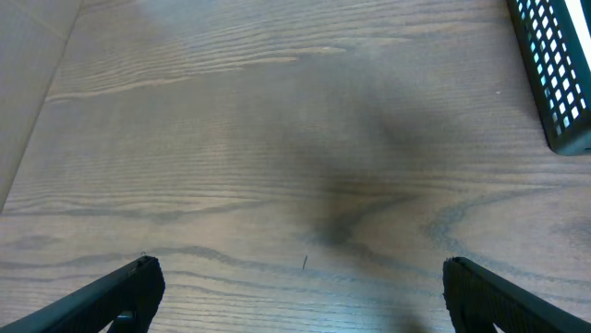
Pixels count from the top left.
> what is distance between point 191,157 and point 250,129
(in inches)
3.3
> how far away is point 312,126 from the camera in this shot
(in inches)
13.3
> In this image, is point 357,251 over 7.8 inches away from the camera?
yes
